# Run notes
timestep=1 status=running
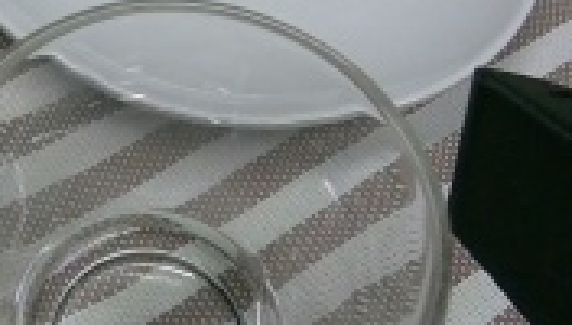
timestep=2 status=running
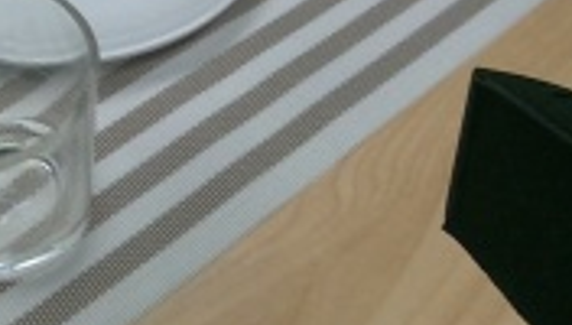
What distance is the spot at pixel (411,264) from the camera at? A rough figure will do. 28 cm
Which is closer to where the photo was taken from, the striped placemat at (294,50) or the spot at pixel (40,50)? the spot at pixel (40,50)
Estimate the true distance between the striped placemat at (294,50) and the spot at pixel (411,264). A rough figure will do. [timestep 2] 11 cm
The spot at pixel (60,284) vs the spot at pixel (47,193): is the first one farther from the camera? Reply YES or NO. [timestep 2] YES
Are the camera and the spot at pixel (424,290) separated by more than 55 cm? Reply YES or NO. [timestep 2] NO
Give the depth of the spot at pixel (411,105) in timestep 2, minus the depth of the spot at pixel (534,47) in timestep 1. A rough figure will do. 7 cm
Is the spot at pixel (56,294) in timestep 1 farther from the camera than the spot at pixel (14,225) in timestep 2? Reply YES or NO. NO
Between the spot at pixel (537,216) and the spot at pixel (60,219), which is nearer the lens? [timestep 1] the spot at pixel (537,216)
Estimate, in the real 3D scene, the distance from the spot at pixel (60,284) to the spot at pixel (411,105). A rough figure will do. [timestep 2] 17 cm
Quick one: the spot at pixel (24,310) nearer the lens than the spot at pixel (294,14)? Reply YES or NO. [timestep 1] YES
